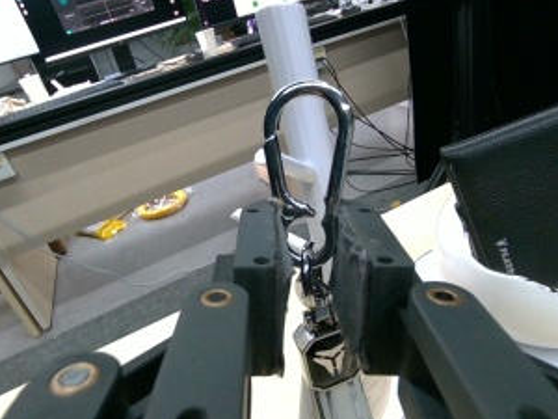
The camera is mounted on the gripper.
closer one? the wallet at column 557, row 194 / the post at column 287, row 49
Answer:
Looks like the post.
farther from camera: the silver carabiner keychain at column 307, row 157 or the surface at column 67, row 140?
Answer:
The surface at column 67, row 140, I'd say.
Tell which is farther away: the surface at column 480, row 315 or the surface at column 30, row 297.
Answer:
The farther one is the surface at column 30, row 297.
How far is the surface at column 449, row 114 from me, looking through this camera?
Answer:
Roughly 4.9 feet.
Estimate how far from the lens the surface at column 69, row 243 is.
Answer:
The camera is 7.1 feet from the surface at column 69, row 243.
